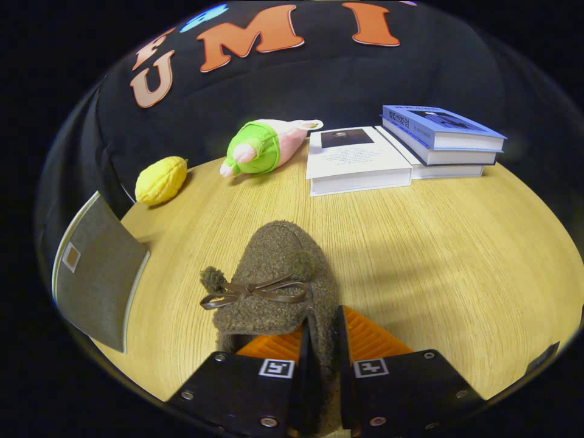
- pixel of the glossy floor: no glossy floor in this image
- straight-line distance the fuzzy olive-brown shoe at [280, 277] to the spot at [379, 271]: 11.2 cm
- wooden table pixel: [448, 255]
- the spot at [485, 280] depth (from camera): 12.3 cm
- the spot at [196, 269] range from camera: 25.5 cm
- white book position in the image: [356, 161]
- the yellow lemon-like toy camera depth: 43.5 cm
